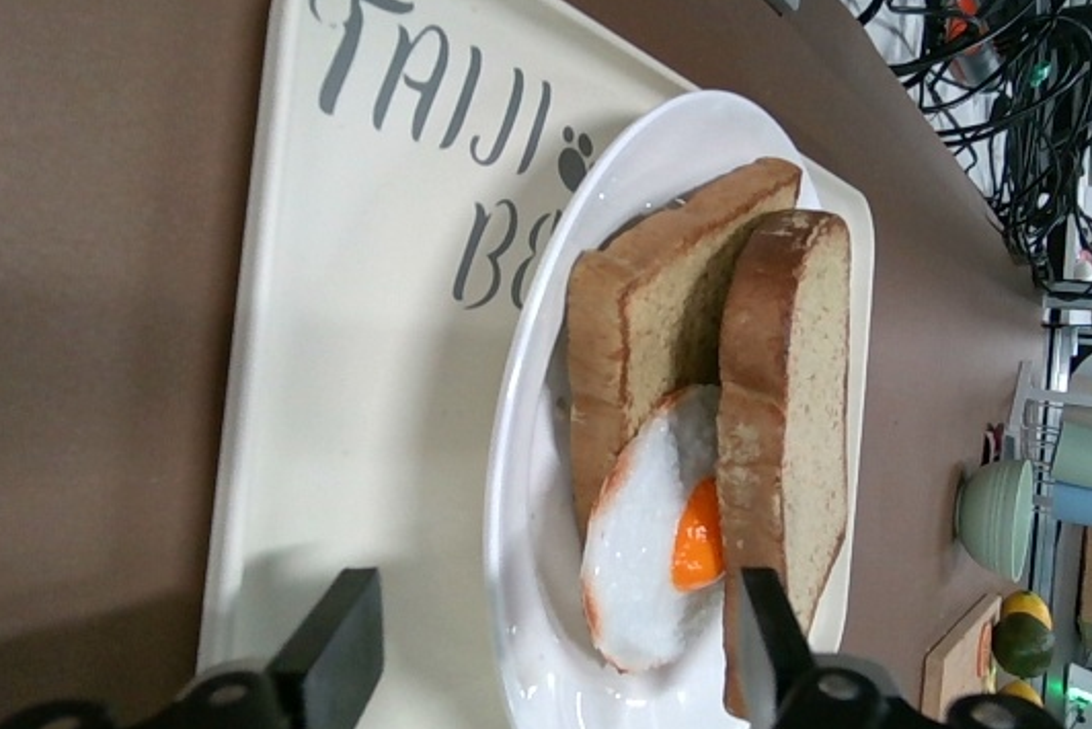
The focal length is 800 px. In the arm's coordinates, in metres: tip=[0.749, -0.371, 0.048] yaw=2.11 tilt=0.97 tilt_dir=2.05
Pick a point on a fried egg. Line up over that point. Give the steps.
Fried egg: at (649, 547)
Going straight down, the gripper lands at: (503, 579)
Error right in the picture ≈ 0.058 m
Error up in the picture ≈ -0.015 m, after correcting for the viewing angle (in raw pixels, the point is above the landing spot)
Picture right, in the arm's axes = (cos(yaw), sin(yaw)) = (cos(2.11), sin(2.11)) = (-0.513, 0.858)
Picture up, in the arm's axes = (-sin(yaw), cos(yaw)) = (-0.858, -0.513)
Move = error right · picture right + error up · picture up = 0.058 · (-0.513, 0.858) + (-0.015) · (-0.858, -0.513) = (-0.017, 0.057) m
New position = tip + move = (0.749, -0.371) + (-0.017, 0.057) = (0.732, -0.314) m
Length of the move = √((-0.017)² + 0.057²) = 0.059 m
Already lined up (within 0.02 m)? 0.059 ≥ 0.02, so no
